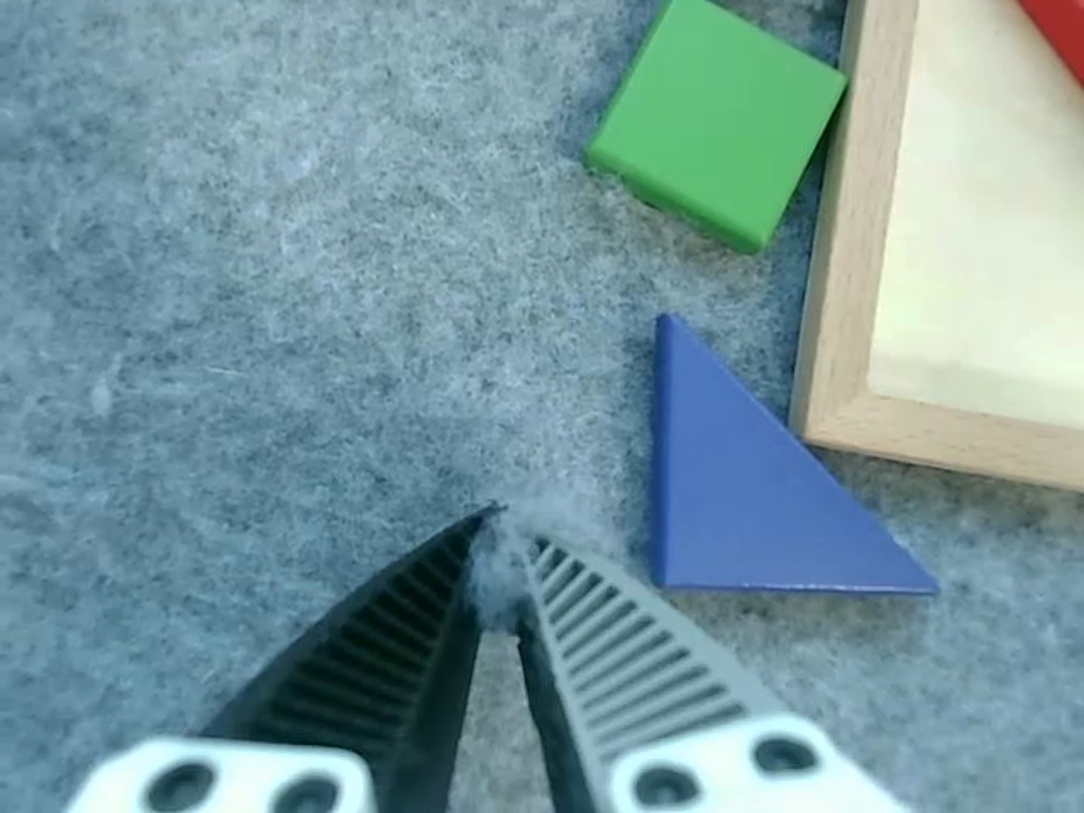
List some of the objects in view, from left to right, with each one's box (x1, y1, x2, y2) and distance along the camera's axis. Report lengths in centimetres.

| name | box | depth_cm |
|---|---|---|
| green square block | [588, 0, 845, 252] | 13.1 |
| blue triangle block | [652, 315, 938, 595] | 12.5 |
| wooden tray | [791, 0, 1084, 489] | 13.7 |

